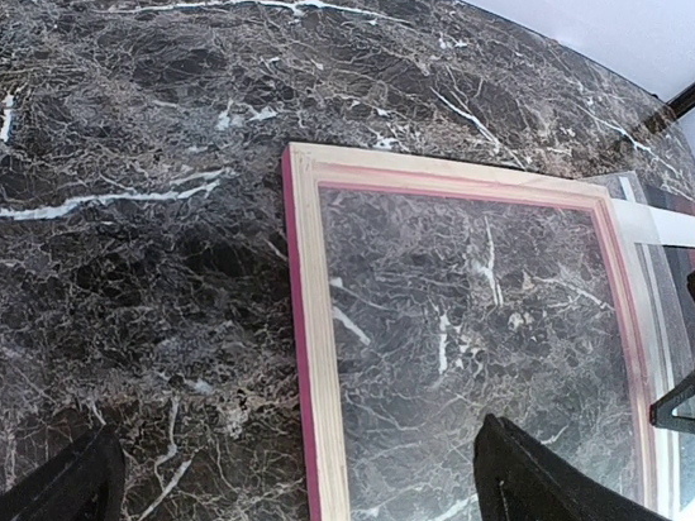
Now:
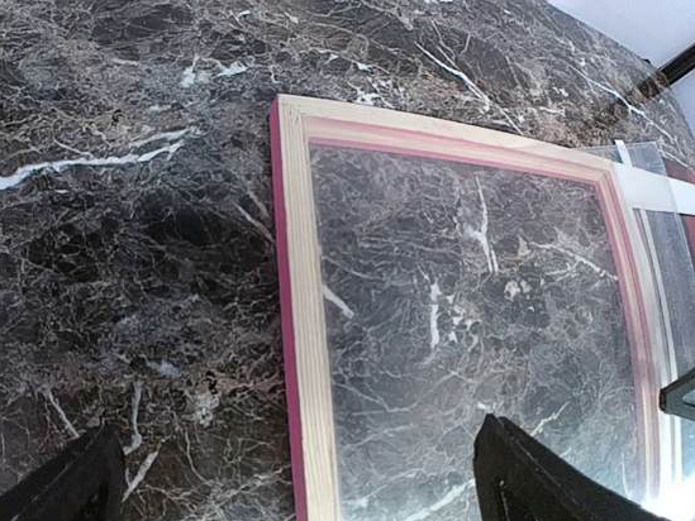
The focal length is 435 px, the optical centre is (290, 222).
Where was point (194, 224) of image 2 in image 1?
[229, 257]
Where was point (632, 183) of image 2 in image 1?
[634, 219]
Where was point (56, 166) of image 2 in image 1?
[102, 199]
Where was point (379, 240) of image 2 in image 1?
[394, 275]
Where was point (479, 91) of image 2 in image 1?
[489, 134]
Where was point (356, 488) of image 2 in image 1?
[368, 499]
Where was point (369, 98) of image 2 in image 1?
[387, 142]
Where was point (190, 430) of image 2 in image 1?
[221, 442]
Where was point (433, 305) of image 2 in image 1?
[442, 334]
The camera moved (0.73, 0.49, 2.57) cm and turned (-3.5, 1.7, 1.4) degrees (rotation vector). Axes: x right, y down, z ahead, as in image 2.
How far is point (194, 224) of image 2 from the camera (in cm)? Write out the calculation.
Same point in image 1: (229, 257)
Lens distortion: small
Corrected for the turn = (229, 257) rotated by (3.5, -1.7, -1.4) degrees = (217, 232)
Parallax in x = 217 - 194 = 23 px
Pixels from centre = 217 - 290 = -73 px
Depth = (focal length × move right - pixels from centre × move ahead) / parallax = (435 × 0.73 - (-73) × 2.57) / 23 = (317.55 - (-187.61)) / 23 = 505.16 / 23 = 22.0 cm
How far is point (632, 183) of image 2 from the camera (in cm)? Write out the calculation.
Same point in image 1: (634, 219)
Lens distortion: too large to triangulate
Estimated depth ≈ 35.8 cm
